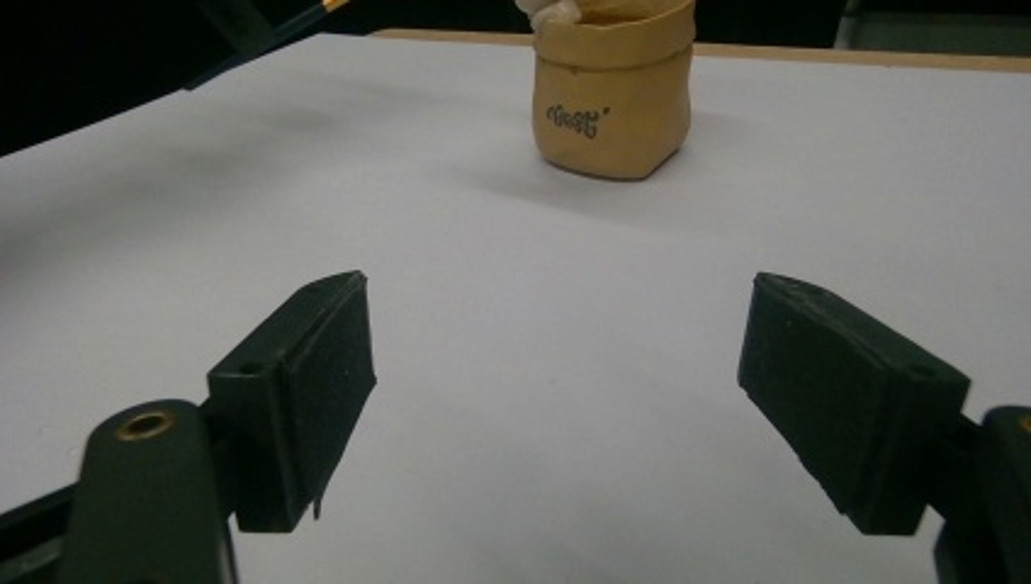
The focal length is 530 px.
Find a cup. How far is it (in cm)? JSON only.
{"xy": [613, 86], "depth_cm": 24.3}
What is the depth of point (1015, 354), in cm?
16.3
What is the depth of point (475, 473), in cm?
16.0
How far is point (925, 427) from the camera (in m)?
0.068
